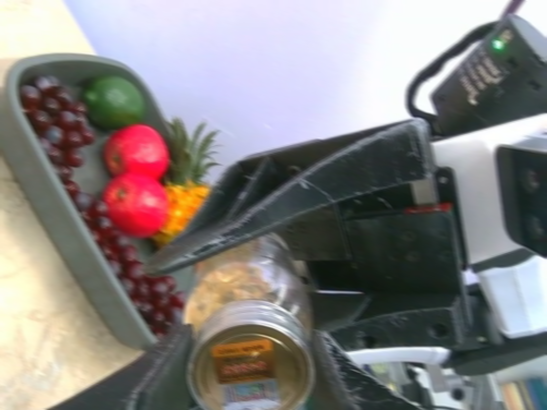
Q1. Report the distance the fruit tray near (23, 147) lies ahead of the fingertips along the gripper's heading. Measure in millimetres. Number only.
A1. 265

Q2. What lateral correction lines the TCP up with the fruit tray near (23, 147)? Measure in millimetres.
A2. left by 226

